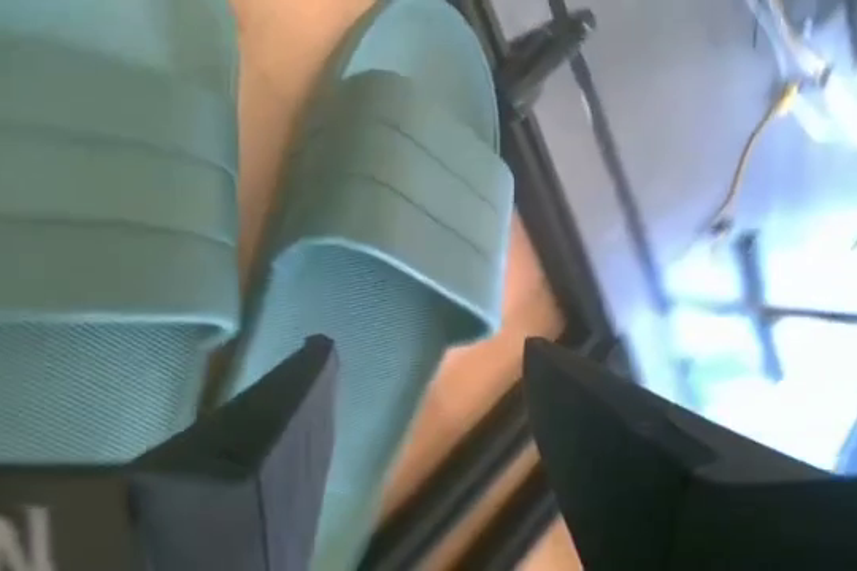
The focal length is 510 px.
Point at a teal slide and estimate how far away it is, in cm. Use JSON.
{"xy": [386, 237], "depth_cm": 18.0}
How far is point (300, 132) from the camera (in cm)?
23.0
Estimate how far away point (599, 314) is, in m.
0.333
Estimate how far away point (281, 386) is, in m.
0.079
